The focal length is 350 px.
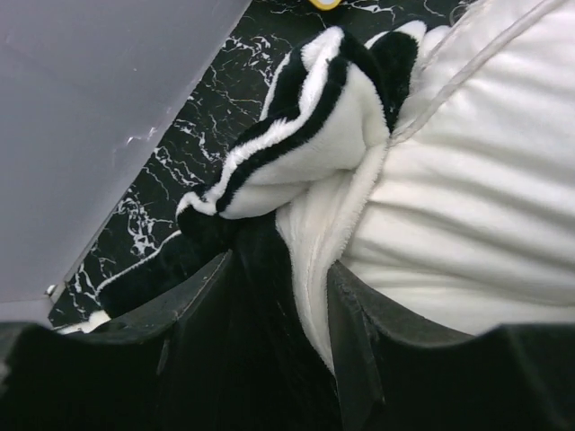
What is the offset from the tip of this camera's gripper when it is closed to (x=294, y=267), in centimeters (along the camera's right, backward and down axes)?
(0.7, -0.3, 0.2)

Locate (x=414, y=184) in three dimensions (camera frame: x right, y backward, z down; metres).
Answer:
(0.050, -0.130, -0.012)

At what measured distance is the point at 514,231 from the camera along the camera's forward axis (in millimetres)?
111

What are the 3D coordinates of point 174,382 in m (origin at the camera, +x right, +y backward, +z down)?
(-0.021, -0.069, 0.032)

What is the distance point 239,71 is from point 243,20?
89mm

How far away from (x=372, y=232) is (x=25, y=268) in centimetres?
66.5

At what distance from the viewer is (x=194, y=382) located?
84 millimetres

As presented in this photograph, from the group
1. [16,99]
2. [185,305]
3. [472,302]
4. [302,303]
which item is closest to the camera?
[185,305]

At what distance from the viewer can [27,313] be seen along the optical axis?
628mm

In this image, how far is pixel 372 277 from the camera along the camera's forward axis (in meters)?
0.135

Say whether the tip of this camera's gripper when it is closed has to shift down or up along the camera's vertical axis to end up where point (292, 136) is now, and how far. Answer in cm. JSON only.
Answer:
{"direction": "up", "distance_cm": 4.7}

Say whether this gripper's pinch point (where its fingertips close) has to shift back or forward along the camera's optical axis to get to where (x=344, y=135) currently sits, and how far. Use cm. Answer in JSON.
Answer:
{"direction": "back", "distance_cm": 2.4}

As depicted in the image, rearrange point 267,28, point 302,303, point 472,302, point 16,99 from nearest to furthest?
point 472,302
point 302,303
point 16,99
point 267,28

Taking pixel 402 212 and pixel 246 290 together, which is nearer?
pixel 402 212

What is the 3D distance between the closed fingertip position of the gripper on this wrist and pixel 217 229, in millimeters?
41

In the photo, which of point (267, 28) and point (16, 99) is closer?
point (16, 99)

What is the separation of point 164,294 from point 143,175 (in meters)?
0.547

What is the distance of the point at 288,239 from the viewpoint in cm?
15.4

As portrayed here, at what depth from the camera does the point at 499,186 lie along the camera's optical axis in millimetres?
113

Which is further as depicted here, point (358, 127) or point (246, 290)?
point (246, 290)

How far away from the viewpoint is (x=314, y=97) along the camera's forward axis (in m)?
0.120

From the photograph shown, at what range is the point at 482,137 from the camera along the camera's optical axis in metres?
0.117

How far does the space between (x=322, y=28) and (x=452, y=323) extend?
48.0cm

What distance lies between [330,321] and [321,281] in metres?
0.023

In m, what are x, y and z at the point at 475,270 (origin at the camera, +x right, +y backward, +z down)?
(0.066, -0.119, 0.018)

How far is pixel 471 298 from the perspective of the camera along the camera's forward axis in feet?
0.401

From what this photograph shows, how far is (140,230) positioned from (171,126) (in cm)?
18.1
